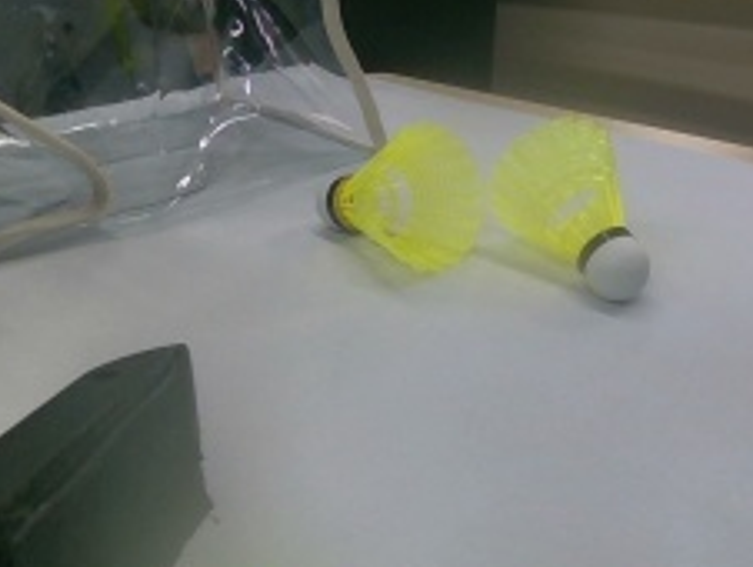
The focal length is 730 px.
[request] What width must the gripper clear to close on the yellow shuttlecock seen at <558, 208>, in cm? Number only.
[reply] 4.7
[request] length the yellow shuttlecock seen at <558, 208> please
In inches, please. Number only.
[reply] 2.9
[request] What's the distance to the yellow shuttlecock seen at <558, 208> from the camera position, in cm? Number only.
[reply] 30.8
